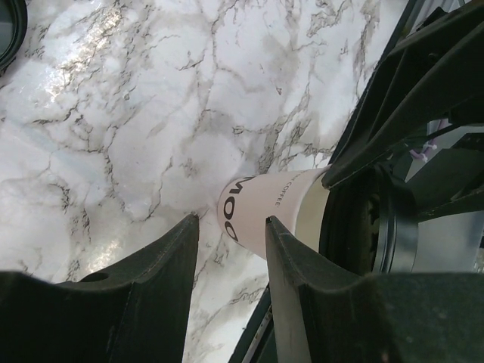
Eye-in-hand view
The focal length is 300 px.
Input: Could you say whether the cup or the black lid is closer to the end effector tips?
Output: the cup
